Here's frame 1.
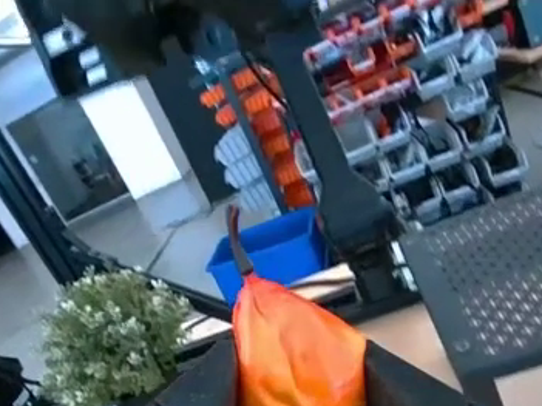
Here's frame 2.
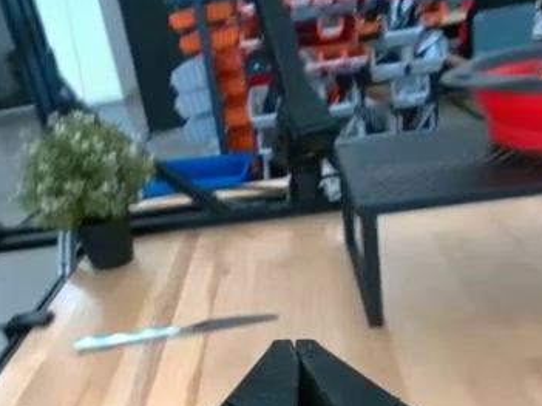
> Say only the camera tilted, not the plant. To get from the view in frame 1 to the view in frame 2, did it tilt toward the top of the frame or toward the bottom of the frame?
Toward the bottom of the frame.
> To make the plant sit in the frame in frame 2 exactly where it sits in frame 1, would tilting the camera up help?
Yes.
